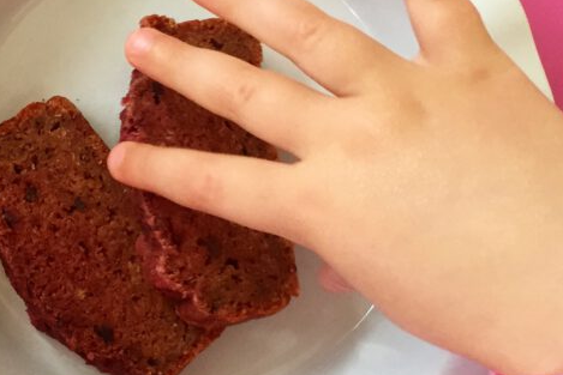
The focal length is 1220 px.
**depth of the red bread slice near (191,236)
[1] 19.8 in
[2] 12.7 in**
2

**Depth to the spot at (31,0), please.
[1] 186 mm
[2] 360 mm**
2

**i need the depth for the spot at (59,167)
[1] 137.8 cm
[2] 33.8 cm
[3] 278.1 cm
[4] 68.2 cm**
2

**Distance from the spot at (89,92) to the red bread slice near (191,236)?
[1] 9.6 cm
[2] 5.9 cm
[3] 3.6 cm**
2

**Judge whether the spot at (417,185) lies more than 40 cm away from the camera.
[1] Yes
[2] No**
2

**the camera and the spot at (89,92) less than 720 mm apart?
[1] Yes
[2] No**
1

